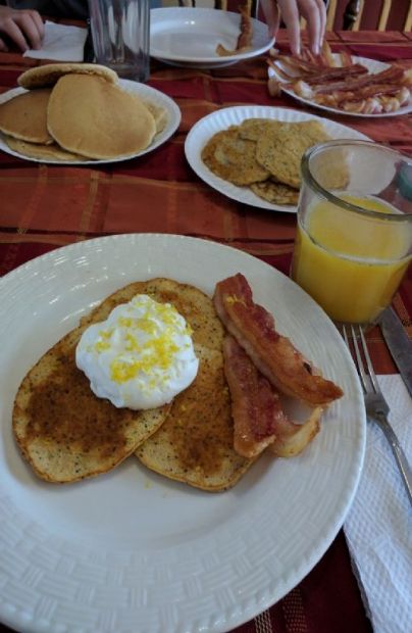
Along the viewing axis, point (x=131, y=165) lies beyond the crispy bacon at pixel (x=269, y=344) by 18.1 centimetres.
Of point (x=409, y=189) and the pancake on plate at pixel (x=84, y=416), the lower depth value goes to the pancake on plate at pixel (x=84, y=416).
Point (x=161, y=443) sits 44.2 centimetres from the camera.
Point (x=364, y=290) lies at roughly 49.9 centimetres from the camera.
